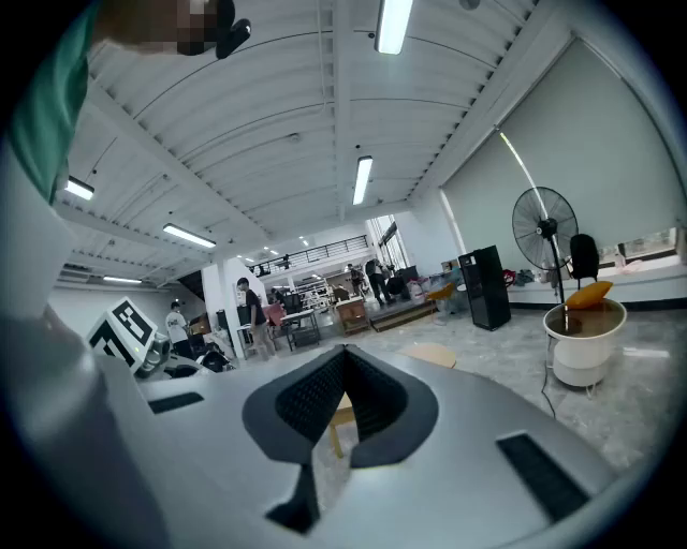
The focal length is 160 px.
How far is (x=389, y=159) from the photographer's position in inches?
95.57

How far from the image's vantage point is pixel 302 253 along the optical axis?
166.53 inches

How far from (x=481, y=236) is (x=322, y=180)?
2.933m

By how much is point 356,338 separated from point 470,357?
7.104 ft

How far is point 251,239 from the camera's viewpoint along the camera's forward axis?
3.704m

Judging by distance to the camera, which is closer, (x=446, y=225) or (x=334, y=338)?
(x=446, y=225)

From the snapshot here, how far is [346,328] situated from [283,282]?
2.091 meters

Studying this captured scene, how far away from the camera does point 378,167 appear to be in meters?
2.618

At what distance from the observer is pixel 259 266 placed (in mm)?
4170

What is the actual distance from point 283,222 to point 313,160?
6.594ft

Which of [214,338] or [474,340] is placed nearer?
[474,340]

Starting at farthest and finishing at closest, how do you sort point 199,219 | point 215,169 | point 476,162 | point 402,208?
1. point 402,208
2. point 199,219
3. point 476,162
4. point 215,169

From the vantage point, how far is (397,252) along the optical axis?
4.267 metres

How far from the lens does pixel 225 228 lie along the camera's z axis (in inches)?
118.07

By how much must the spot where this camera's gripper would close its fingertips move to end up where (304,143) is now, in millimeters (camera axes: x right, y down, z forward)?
(-541, -1646, 1633)

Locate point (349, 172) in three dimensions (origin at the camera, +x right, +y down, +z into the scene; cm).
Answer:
(3.7, -165.4, 256.8)

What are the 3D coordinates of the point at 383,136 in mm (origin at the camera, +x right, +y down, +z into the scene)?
(515, -1856, 1903)

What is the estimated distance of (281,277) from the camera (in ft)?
13.629

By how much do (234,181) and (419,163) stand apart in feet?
10.515

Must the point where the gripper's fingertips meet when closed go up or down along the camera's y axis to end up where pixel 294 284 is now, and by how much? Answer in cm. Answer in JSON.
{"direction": "down", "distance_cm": 39.9}

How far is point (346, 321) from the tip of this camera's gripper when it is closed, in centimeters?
361.3

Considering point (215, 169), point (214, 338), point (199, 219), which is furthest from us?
point (214, 338)

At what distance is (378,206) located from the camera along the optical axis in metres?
4.029

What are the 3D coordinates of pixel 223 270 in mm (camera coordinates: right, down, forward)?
(-3070, 75, 3476)

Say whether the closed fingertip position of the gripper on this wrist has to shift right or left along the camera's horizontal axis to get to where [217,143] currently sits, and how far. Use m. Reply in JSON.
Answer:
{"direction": "left", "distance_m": 1.455}

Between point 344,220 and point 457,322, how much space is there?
3.295 metres
